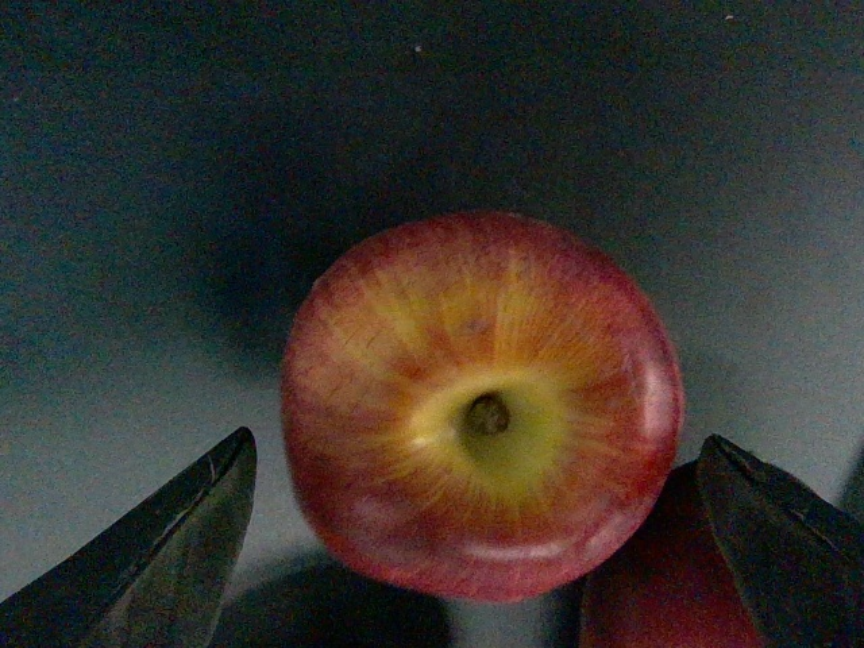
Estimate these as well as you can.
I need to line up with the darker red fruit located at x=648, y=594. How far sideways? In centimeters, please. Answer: Roughly 4.2 centimeters to the right for the darker red fruit located at x=648, y=594.
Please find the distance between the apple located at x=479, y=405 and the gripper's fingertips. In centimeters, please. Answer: 1.4 centimeters away.
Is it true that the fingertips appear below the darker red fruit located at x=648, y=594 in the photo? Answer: No.
